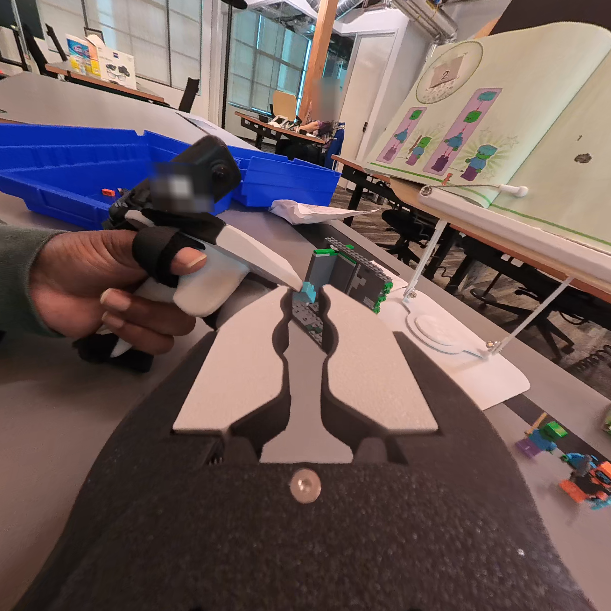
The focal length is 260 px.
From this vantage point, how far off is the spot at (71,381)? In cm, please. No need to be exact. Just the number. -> 19
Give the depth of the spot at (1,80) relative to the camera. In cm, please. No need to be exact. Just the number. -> 82
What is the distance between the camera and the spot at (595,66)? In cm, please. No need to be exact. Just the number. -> 25
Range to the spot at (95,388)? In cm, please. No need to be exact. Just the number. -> 19
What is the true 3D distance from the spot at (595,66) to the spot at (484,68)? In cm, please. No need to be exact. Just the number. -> 10
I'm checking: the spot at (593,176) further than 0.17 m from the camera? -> yes
